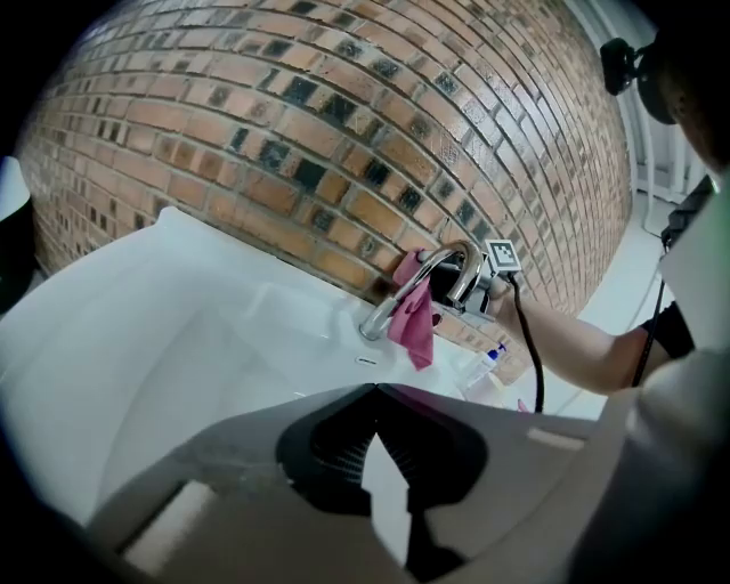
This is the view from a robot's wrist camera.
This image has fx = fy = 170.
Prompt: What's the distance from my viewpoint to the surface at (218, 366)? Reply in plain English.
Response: From the viewpoint of this photo, the surface at (218, 366) is 176 mm away.

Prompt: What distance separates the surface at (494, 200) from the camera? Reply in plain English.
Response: The surface at (494, 200) sits 316 mm from the camera.

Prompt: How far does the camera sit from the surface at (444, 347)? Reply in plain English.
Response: The surface at (444, 347) is at a depth of 516 mm.

